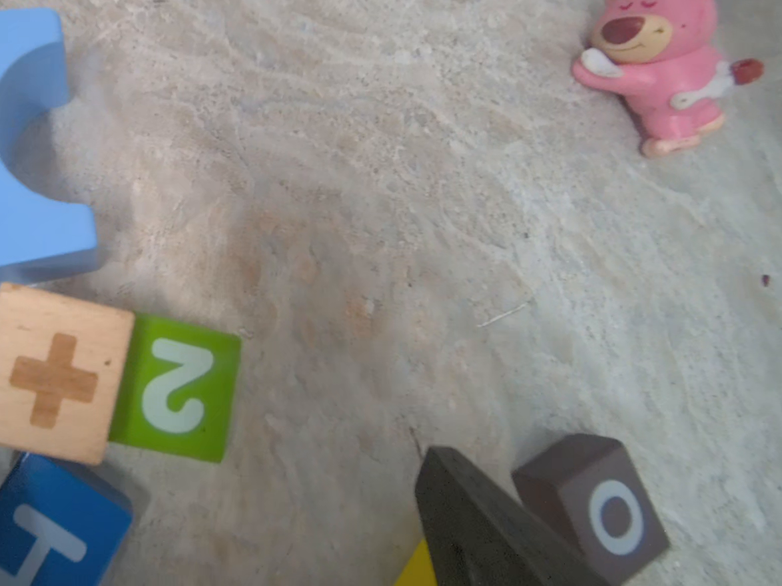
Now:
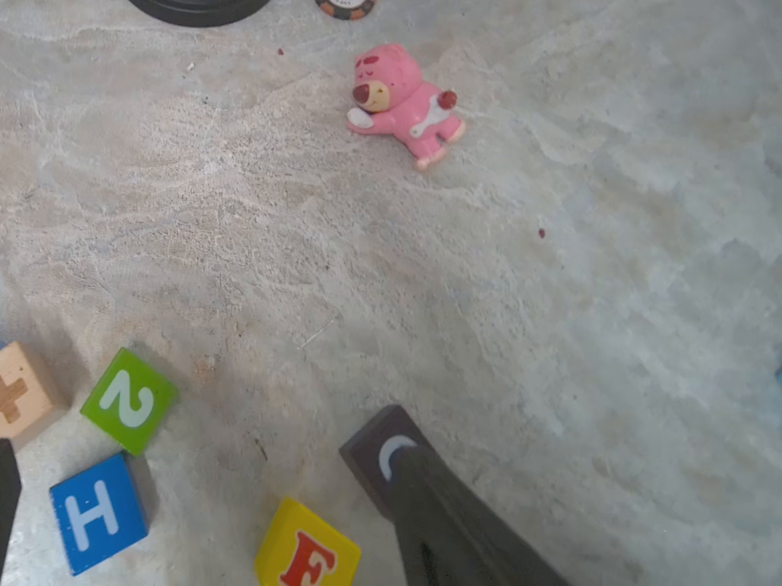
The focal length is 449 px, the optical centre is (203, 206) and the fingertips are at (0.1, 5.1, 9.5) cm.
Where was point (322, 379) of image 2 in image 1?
[502, 375]
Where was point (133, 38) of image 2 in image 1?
out of view
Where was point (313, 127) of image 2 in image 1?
[531, 56]
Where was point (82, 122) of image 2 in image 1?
out of view
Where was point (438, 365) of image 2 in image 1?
[638, 400]
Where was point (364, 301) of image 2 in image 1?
[563, 292]
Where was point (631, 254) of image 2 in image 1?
out of view
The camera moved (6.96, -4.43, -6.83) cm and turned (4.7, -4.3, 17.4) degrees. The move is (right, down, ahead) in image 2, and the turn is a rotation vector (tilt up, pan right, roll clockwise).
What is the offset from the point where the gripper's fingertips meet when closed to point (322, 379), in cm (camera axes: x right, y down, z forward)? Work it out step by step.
Match in image 1: (502, 375)
Lens distortion: small
Corrected for the turn = (502, 375) rotated by (-4.7, 4.3, -17.4) degrees = (609, 317)
Parallax in x = 609 − 322 = 287 px
Pixels from centre = 609 − 203 = 406 px
Depth = (focal length × move right − pixels from centre × move ahead) ÷ parallax = (449 × 6.96 − 406 × (-6.83)) ÷ 287 = (3125.04 − (-2772.98)) ÷ 287 = 5898.02 ÷ 287 = 20.6 cm
Right of the camera ≈ 5.5 cm
Down from the camera ≈ 7.4 cm
Offset = (right, down, depth) − fingertips = (5.5, 7.4, 20.6) − (0.1, 5.1, 9.5) = (5.4, 2.3, 11.1) cm
Between the fingers? no
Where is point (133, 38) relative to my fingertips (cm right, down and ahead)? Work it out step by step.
Match in image 1: out of view, so can't triangulate
Estimated depth ≈ 27.2 cm
Right of the camera ≈ -4.2 cm
Down from the camera ≈ -9.5 cm
Offset = (right, down, depth) − fingertips = (-4.2, -9.5, 27.2) − (0.1, 5.1, 9.5) = (-4.3, -14.6, 17.7) cm
Between the fingers? no
